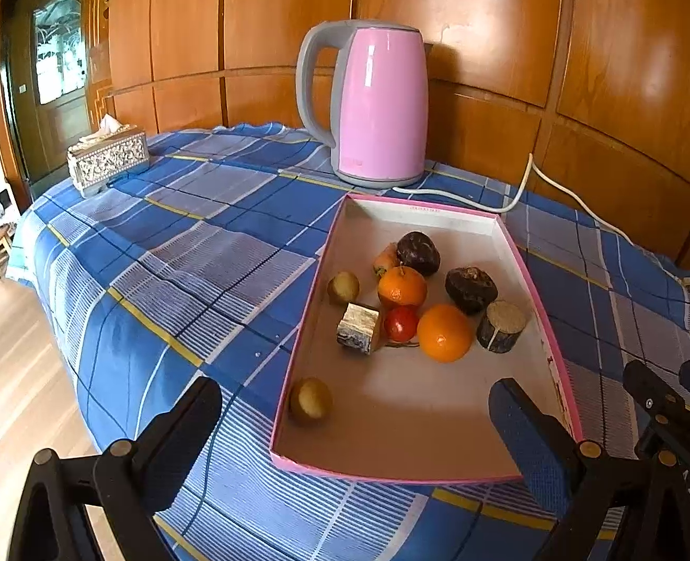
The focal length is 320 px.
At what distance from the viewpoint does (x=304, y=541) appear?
15.1 cm

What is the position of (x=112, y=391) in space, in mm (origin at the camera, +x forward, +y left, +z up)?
(221, 210, -98)

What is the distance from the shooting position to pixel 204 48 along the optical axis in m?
0.63

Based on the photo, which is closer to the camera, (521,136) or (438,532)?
(438,532)

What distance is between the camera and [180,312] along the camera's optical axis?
24.4 centimetres

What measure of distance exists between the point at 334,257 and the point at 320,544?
24.0 cm

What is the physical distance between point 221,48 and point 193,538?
0.92 m

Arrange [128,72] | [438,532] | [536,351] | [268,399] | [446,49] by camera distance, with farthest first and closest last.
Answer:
[128,72], [446,49], [536,351], [268,399], [438,532]

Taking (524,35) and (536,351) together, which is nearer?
(536,351)

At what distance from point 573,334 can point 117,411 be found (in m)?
0.43

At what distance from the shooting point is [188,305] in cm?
25.2

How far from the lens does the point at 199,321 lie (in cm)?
24.2

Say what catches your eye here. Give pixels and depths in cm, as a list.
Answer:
- pink electric kettle [378, 103]: 36.7 cm
- patterned tissue box [107, 160]: 45.2 cm
- red tomato [402, 323]: 22.2 cm
- cut round stub [501, 327]: 21.3 cm

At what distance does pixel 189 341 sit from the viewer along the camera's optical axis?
226mm

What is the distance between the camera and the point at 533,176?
474 millimetres

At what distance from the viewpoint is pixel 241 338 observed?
0.751 ft

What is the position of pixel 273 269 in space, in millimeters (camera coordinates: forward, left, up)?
(297, 68, 10)

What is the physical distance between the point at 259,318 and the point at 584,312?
324 millimetres
